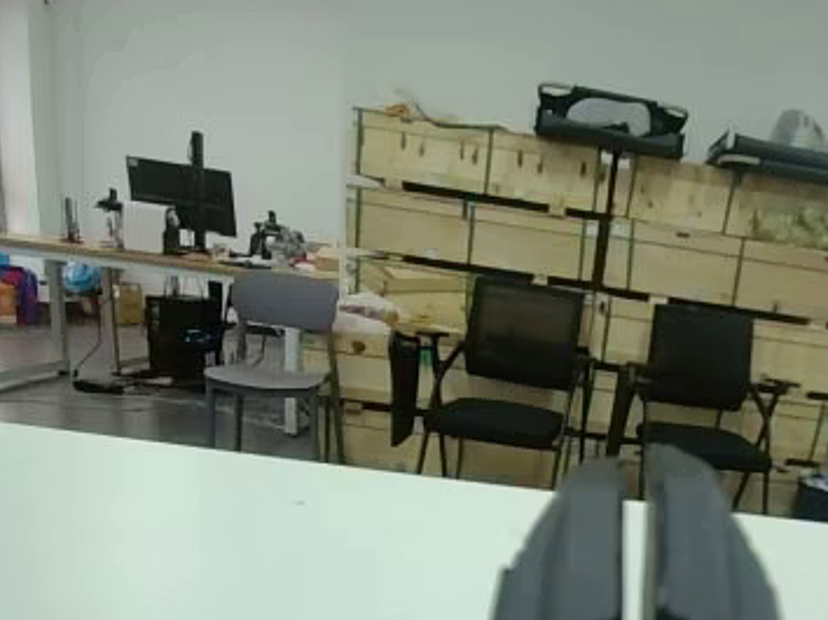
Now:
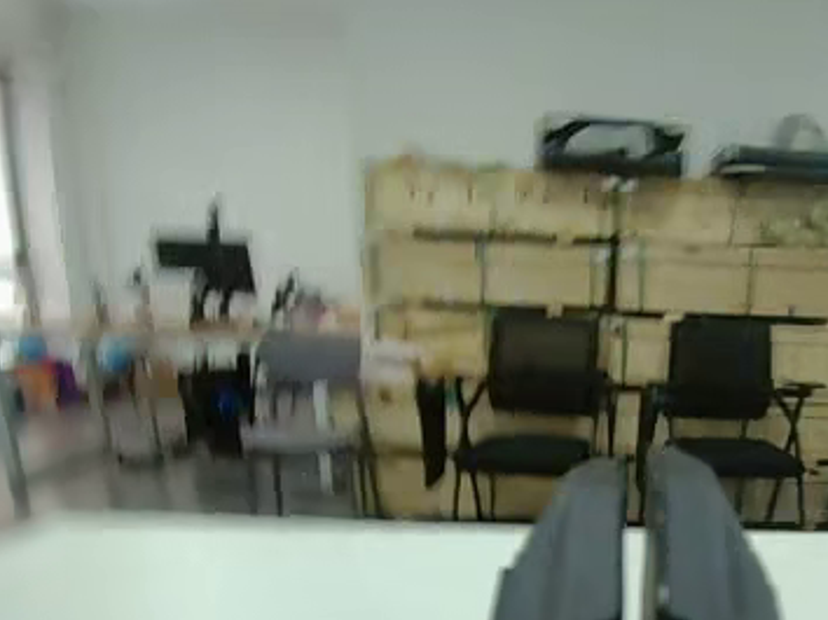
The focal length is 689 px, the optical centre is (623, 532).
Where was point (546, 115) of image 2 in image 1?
[547, 84]
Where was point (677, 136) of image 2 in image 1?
[680, 118]
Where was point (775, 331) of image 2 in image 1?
[758, 325]
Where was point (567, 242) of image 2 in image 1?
[558, 213]
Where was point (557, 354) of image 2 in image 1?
[539, 325]
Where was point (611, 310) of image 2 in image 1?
[597, 286]
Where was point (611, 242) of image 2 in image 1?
[604, 217]
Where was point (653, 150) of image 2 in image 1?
[655, 130]
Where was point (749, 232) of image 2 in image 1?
[742, 224]
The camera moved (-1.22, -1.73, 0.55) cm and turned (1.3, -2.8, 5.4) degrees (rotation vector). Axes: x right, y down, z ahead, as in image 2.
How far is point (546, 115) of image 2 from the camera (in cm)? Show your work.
Same point in image 1: (547, 84)
Lens distortion: small
Corrected for the turn = (547, 84) rotated by (-1.3, 2.8, -5.4) degrees = (542, 116)
Disparity in x = 542 - 546 = -4 px, too small to triangulate
Estimated depth ≈ 278.2 cm
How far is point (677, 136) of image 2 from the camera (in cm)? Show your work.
Same point in image 1: (680, 118)
Lens distortion: small
Corrected for the turn = (680, 118) rotated by (-1.3, 2.8, -5.4) degrees = (675, 132)
Disparity in y = 132 - 136 = -4 px, too small to triangulate
Estimated depth ≈ 270.5 cm
